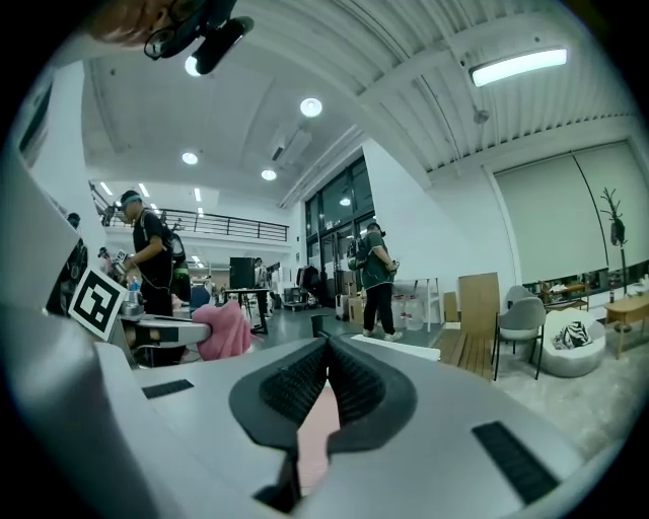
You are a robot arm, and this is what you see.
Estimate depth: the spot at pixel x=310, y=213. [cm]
Around 601.9 centimetres
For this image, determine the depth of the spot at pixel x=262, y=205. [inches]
Around 243.5 inches
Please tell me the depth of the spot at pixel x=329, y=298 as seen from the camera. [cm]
Around 489.4 centimetres
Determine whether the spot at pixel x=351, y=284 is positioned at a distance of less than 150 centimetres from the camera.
No
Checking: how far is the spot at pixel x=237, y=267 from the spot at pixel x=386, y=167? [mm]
Around 3691 millimetres
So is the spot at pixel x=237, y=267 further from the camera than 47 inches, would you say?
Yes
